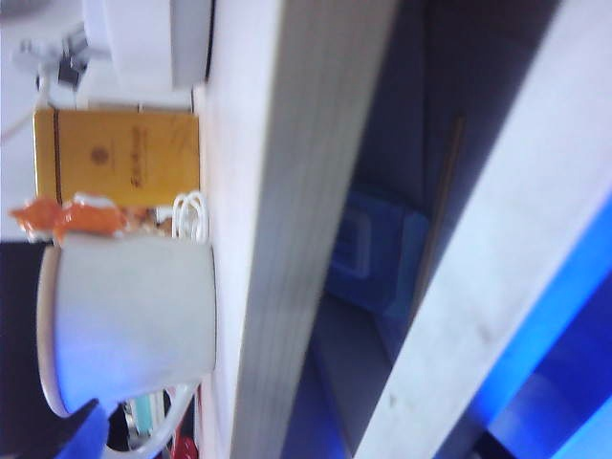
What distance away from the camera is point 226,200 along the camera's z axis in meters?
0.175

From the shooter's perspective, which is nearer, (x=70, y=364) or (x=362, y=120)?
(x=362, y=120)

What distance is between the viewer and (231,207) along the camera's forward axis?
0.502ft

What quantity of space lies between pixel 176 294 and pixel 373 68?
17.5 cm

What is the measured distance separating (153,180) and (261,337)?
0.950ft

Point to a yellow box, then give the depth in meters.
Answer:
(116,157), 0.376 meters

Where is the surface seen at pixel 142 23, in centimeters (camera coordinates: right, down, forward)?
(-8.1, -9.8, 21.0)

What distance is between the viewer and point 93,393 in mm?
215

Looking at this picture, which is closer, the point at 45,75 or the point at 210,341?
the point at 210,341

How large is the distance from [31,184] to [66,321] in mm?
666

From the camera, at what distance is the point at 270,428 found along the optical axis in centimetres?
17.3

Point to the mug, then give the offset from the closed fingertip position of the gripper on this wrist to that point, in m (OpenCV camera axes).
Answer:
[129,325], offset (-0.080, 0.010, 0.117)

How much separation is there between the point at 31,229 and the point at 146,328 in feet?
0.256

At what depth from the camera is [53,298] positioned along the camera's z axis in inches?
7.90

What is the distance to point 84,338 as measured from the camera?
204 mm

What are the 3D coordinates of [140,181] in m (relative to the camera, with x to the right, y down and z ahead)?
(-0.151, -0.041, 0.384)

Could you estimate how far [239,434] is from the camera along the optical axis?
17.3 centimetres

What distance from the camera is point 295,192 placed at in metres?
0.106

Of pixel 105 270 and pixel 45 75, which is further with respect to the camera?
pixel 45 75
